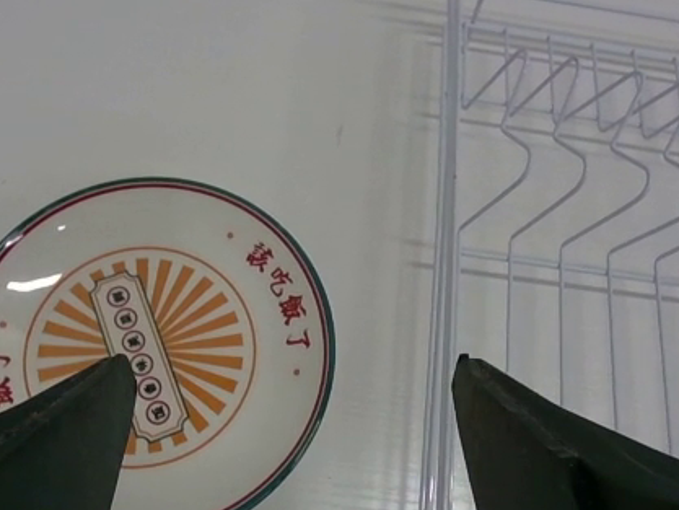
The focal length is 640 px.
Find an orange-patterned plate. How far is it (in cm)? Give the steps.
Location: (173, 276)
Edge pixels: (6, 239), (295, 463)
Apparent span = sqrt((295 - 6)^2 + (463 - 239)^2) = 366 px
True span: about 20.2 cm
Distance from the camera = focal length * true span / apparent span = 640 * 20.2 / 366 = 35.3 cm
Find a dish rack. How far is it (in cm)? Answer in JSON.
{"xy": [635, 232], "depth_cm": 41.7}
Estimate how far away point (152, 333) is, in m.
0.356
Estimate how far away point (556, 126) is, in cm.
44.0
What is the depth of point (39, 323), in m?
0.349
